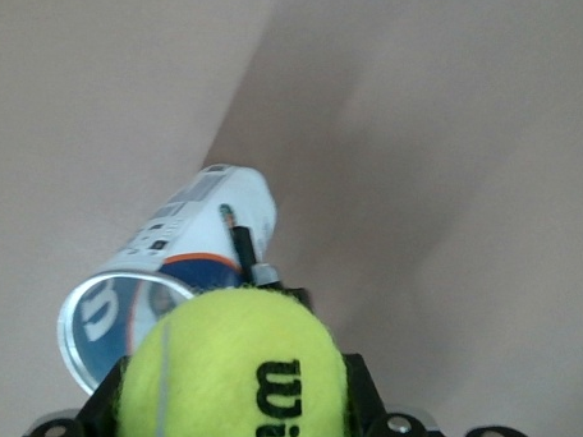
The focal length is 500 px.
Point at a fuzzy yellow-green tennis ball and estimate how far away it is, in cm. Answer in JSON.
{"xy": [234, 396], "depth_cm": 11.8}
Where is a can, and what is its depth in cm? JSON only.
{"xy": [180, 257], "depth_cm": 25.3}
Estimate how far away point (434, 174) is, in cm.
39.6
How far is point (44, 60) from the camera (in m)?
0.375
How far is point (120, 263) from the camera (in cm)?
24.3
